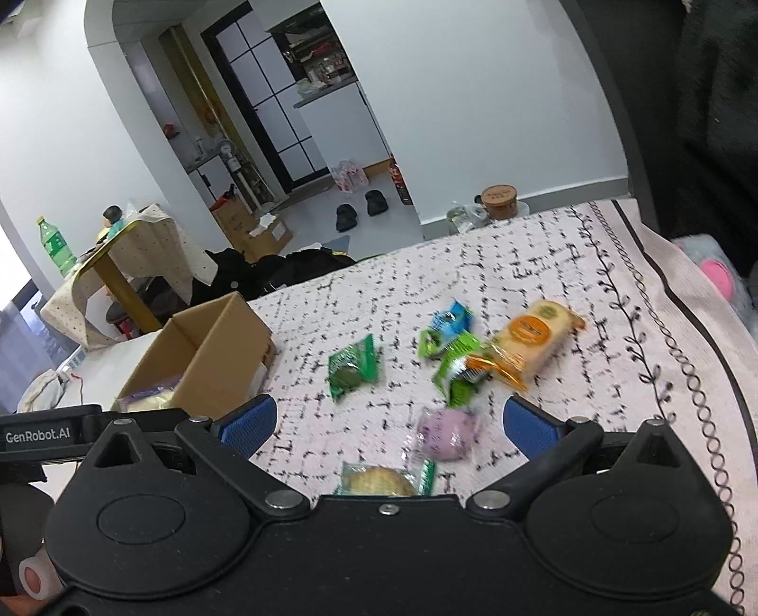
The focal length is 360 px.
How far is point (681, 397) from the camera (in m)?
0.173
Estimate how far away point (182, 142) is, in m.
2.488
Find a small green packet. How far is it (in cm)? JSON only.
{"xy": [354, 364], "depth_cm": 32.8}
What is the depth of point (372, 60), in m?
1.040
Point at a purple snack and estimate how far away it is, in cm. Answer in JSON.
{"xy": [448, 433], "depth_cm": 24.3}
